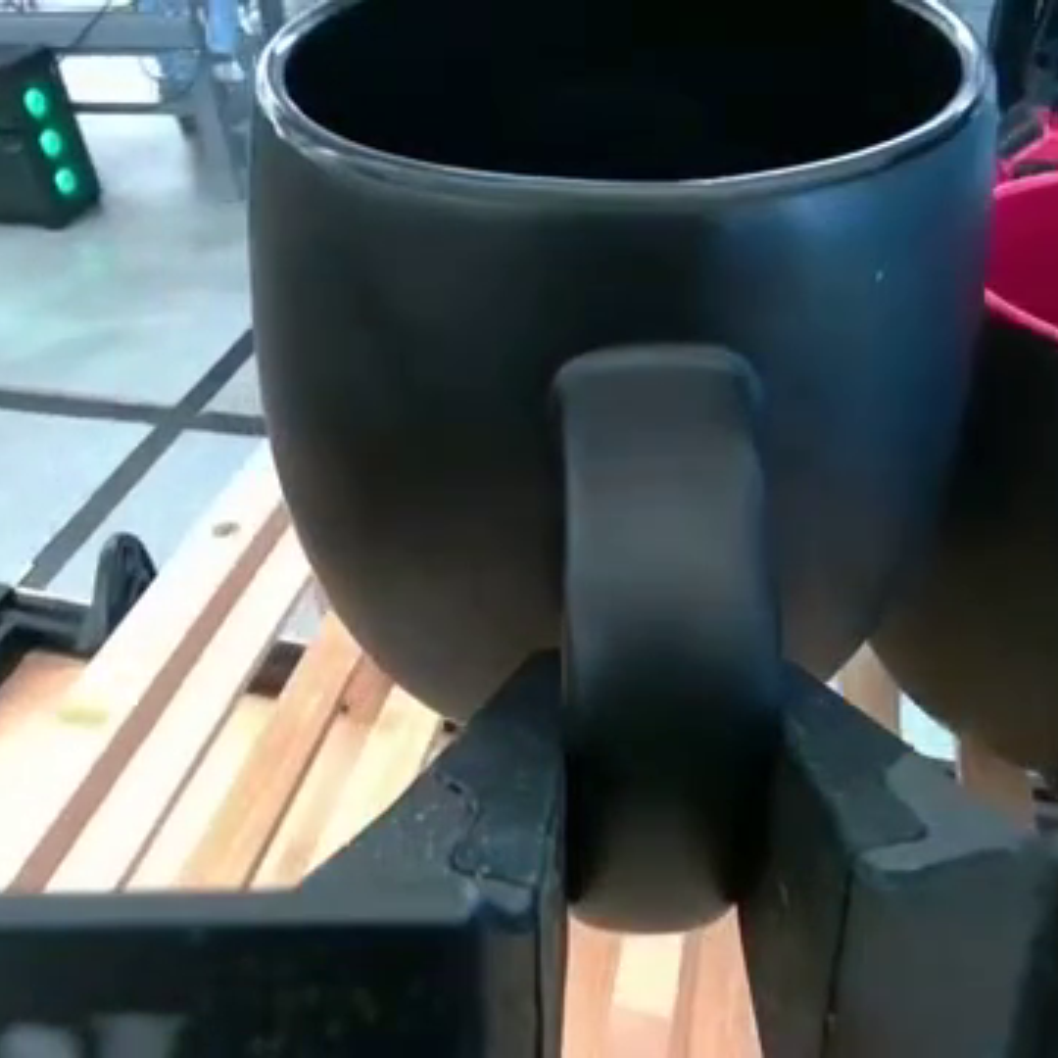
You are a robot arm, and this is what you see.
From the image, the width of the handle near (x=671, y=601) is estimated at 18 millimetres.
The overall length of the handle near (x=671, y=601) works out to 56 millimetres.
